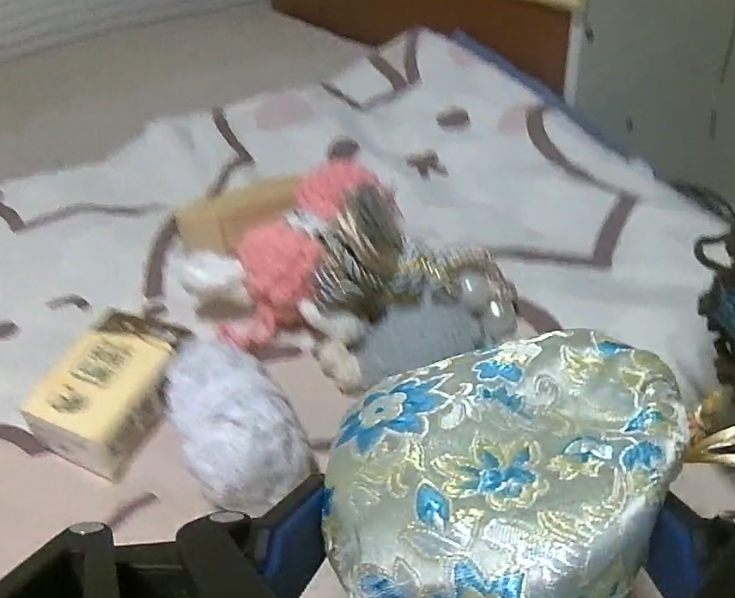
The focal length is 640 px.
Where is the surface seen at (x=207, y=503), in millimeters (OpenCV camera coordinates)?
(-64, 77, 234)

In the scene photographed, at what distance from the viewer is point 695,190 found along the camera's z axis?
0.555 metres

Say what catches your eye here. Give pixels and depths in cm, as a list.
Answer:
- cat-print blanket [527, 175]: 39.8 cm
- silver brocade pouch [501, 485]: 11.8 cm
- yellow box [98, 390]: 25.4 cm

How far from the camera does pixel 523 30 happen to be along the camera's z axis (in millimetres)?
465

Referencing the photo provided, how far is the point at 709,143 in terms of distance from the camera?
1.742 ft

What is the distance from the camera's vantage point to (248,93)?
61.7 cm

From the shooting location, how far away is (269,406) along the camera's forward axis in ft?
0.745

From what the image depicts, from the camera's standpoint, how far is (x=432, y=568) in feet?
0.363

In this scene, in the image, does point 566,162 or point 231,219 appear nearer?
point 231,219

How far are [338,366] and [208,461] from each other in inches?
3.55

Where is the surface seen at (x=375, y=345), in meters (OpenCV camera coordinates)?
(0.003, 0.018, 0.246)

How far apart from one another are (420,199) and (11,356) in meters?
0.261

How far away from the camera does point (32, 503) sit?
0.236 m

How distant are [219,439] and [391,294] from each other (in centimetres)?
10.7

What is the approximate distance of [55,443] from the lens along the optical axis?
0.251 meters

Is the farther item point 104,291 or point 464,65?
point 464,65

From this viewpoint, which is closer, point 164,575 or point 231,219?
point 164,575

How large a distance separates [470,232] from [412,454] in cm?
25.5
